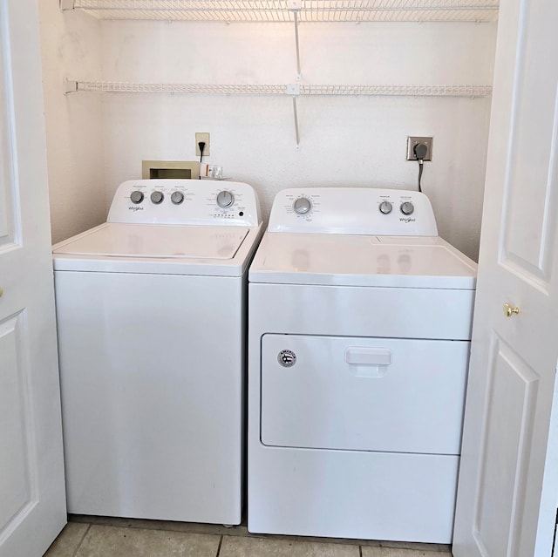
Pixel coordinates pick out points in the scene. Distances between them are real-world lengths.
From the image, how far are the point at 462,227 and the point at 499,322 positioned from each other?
115 cm

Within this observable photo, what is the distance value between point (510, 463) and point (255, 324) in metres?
0.70

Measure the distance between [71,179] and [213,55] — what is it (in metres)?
0.77

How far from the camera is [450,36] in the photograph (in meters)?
2.15

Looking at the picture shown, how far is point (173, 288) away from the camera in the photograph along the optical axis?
147 cm

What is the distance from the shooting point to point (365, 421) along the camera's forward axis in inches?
59.9

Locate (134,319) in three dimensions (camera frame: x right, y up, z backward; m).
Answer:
(-0.40, -0.11, -1.50)

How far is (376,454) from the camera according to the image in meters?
1.54

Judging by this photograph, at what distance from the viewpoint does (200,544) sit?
62.7 inches

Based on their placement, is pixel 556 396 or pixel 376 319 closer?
pixel 556 396

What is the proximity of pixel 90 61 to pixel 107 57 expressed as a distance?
128 millimetres

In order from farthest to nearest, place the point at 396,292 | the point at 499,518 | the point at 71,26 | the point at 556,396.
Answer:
the point at 71,26, the point at 396,292, the point at 499,518, the point at 556,396

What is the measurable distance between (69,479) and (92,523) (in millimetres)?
163

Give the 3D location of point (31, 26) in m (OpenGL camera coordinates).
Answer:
(-0.60, 0.61, -1.31)

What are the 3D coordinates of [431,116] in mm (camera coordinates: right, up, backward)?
(621, 662, -2211)

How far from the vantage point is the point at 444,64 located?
7.11ft

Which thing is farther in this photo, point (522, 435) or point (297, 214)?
point (297, 214)

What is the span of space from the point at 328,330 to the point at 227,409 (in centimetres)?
37

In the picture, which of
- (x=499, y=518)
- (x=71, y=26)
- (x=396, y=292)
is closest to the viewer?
(x=499, y=518)

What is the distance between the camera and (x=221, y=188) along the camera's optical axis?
2.07 metres

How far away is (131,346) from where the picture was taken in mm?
1523

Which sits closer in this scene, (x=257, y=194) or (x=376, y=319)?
(x=376, y=319)

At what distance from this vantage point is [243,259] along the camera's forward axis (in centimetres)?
152
